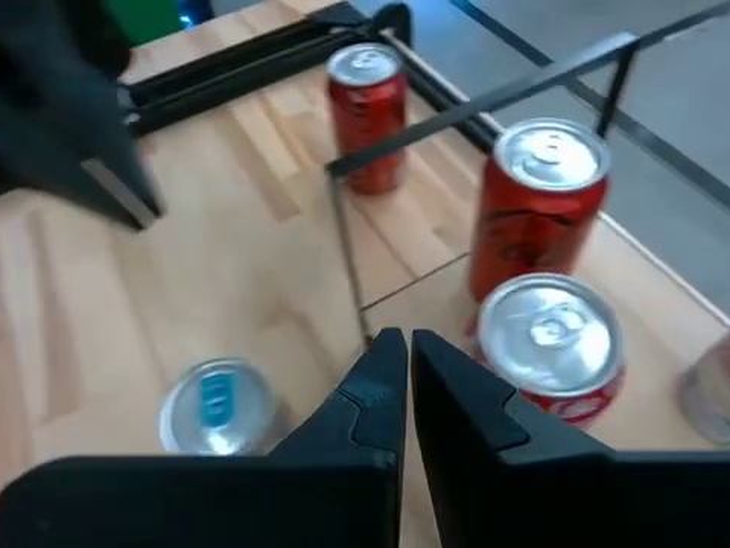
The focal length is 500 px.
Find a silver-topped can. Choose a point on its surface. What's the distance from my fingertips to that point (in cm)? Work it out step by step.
Where the fingertips would meet: pixel (417, 355), depth ≈ 10.9 cm
Silver-topped can: pixel (218, 404), depth ≈ 22.4 cm
Ahead = object depth − fingertip depth = 22.4 − 10.9 = 11.5 cm
Right of the fingertips ≈ -7.9 cm
Down from the fingertips ≈ 4.2 cm
Total distance = √(ahead² + right² + down²) = √(11.5² + (-7.9)² + 4.2²) = 14.6 cm
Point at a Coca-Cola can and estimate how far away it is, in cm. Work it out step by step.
Location: (549, 337)
Edges: (493, 291), (618, 391)
Size in the image = √((618 − 493)² + (391 − 291)²) = 160 px
Actual size ≈ 6.0 cm
Depth = focal length × actual size / size in the image = 500 × 6.0 / 160 = 18.8 cm
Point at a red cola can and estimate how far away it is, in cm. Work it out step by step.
Location: (546, 166)
Edges: (480, 204), (591, 220)
Size in the image = √((591 − 480)² + (220 − 204)²) = 112 px
Actual size ≈ 5.6 cm
Depth = focal length × actual size / size in the image = 500 × 5.6 / 112 = 25.0 cm
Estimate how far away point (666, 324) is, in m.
0.324
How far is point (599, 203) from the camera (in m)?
0.248
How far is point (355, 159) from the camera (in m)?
0.240
